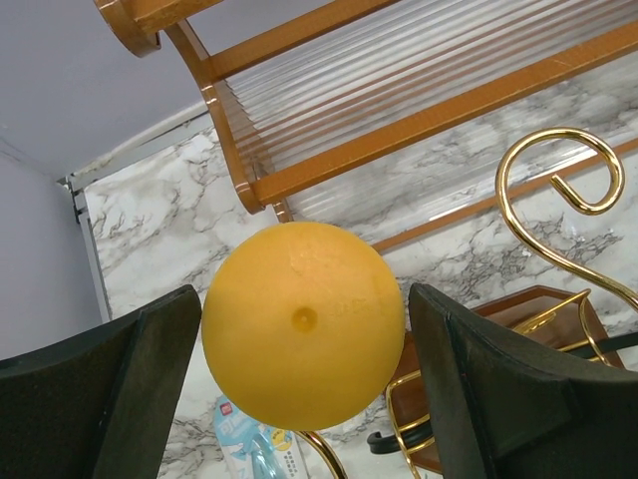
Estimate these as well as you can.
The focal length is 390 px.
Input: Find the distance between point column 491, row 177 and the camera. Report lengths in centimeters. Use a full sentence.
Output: Measured from the camera, point column 491, row 177 is 42.5 cm away.
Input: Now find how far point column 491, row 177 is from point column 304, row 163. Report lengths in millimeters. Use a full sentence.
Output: The Euclidean distance from point column 304, row 163 to point column 491, row 177 measures 237 mm.
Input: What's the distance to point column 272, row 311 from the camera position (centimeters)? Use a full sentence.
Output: Point column 272, row 311 has a depth from the camera of 13.7 cm.
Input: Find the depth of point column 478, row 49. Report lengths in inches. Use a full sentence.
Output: Point column 478, row 49 lies at roughly 17.9 in from the camera.
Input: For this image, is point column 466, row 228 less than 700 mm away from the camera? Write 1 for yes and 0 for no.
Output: 1
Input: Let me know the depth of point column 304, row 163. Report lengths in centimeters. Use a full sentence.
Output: Seen from the camera, point column 304, row 163 lies at a depth of 29.6 cm.
